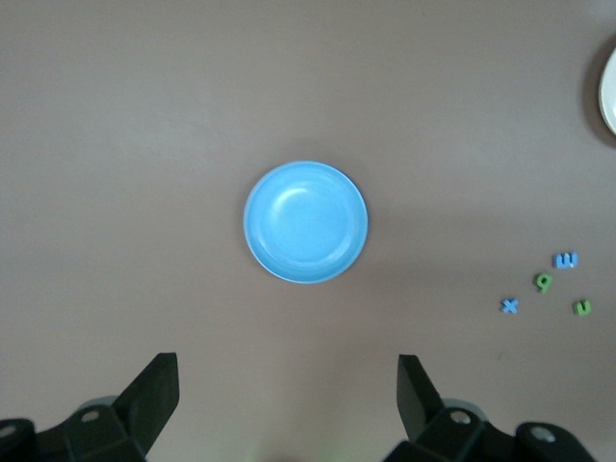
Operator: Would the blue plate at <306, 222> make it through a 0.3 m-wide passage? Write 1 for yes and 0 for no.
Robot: 1
